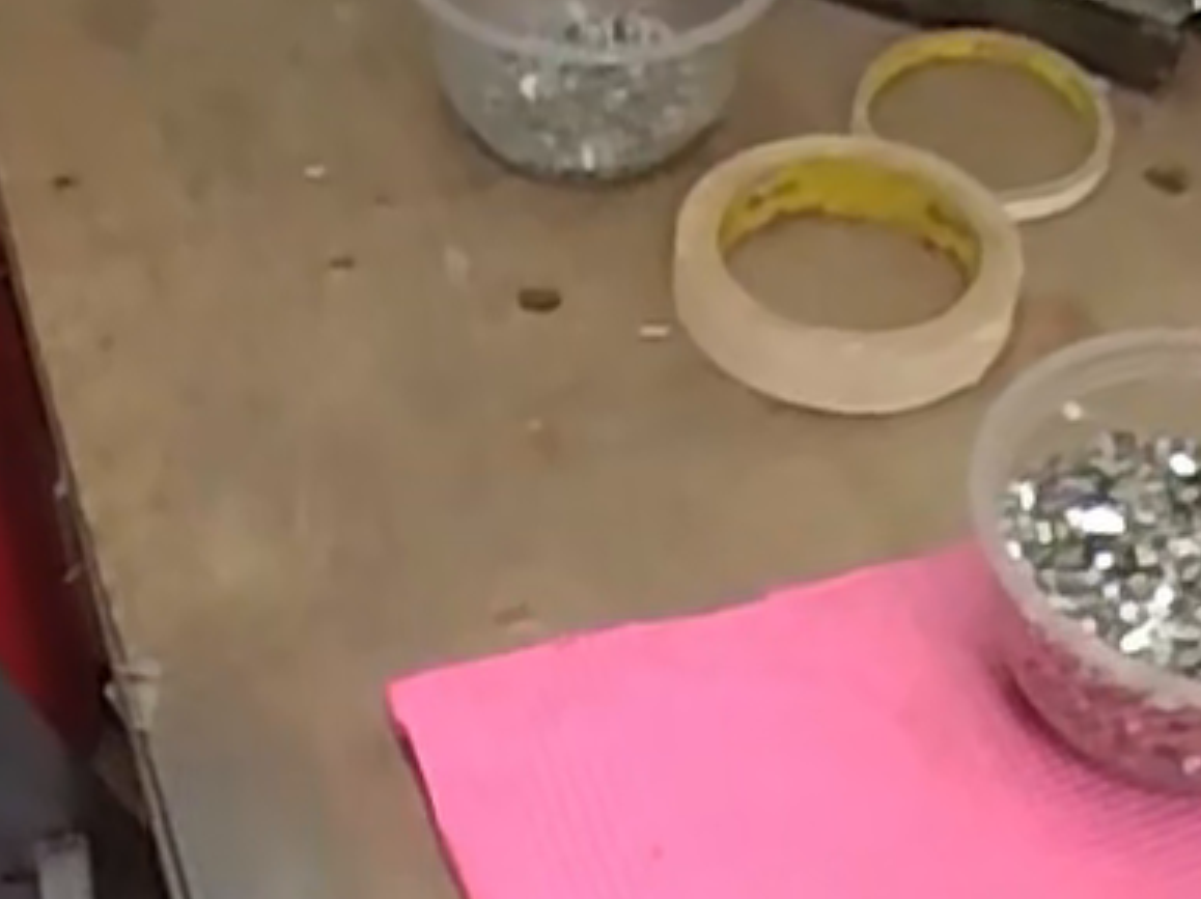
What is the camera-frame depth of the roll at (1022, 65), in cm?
68.2
